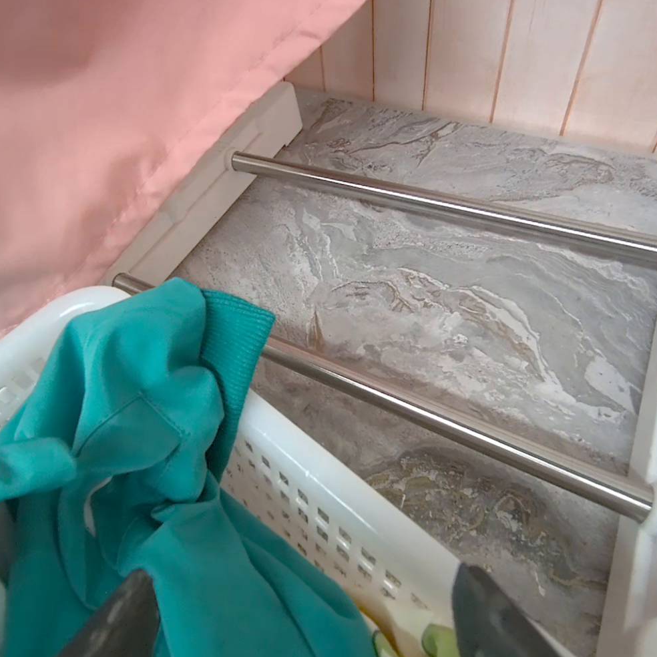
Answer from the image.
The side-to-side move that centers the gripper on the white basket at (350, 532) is 0.013 metres to the right.
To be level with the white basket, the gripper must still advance 0.047 metres.
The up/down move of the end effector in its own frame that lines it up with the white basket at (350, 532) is 0.036 metres down.
